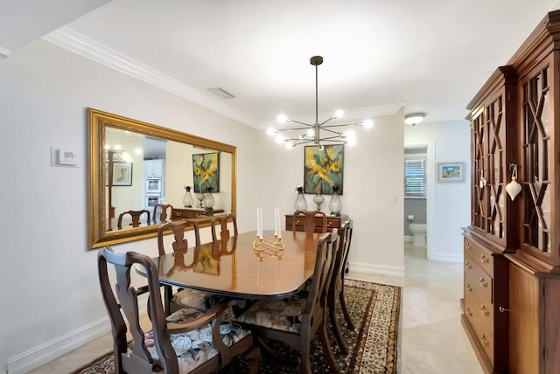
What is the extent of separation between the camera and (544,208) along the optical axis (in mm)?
1406

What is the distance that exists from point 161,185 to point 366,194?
2.90 metres

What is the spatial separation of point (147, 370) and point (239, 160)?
3417 millimetres

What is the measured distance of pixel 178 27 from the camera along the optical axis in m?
1.99

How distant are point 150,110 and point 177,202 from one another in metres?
1.12

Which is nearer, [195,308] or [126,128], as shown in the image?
[195,308]

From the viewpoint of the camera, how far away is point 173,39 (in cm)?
215

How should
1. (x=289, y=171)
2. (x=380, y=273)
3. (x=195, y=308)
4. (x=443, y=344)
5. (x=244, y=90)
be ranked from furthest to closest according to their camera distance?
(x=289, y=171), (x=380, y=273), (x=244, y=90), (x=443, y=344), (x=195, y=308)

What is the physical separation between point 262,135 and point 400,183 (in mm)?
2500

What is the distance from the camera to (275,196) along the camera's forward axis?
4676 millimetres

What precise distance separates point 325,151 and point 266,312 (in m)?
3.07

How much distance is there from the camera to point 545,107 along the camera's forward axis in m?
1.41

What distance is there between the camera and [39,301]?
1.91 meters

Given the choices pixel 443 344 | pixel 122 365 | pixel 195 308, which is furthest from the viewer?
pixel 443 344

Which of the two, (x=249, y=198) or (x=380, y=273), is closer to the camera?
(x=380, y=273)

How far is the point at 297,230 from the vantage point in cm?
418

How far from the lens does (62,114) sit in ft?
6.72

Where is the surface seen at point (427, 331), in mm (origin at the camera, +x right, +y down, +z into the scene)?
(1334, 1310, 2342)

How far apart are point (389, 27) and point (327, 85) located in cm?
115

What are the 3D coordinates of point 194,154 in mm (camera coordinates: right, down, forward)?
(-1144, -440, 3473)

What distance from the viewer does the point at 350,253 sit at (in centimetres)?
412

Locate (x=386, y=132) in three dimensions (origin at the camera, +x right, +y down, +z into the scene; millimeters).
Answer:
(1598, -822, 3891)

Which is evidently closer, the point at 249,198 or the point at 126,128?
the point at 126,128
